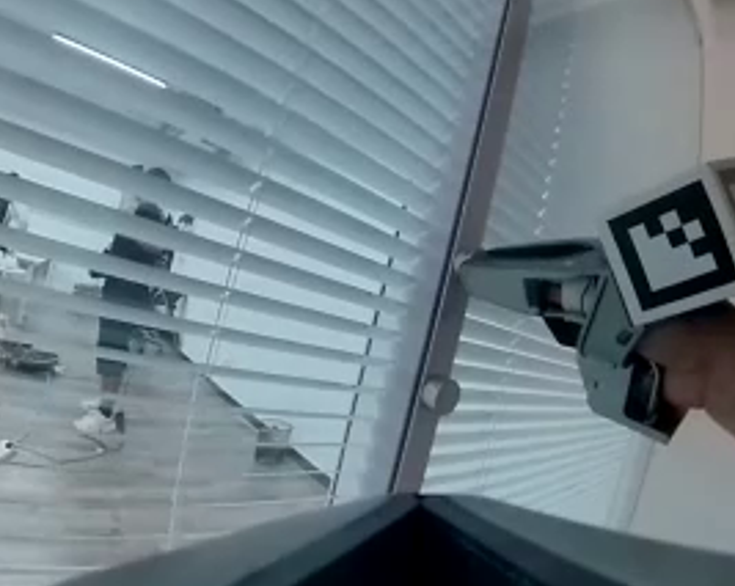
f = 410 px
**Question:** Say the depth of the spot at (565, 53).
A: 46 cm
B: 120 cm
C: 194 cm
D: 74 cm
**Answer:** A

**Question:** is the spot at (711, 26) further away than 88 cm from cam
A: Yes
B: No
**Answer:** A

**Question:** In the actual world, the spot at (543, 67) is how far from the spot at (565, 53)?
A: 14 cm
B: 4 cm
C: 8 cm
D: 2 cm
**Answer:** C

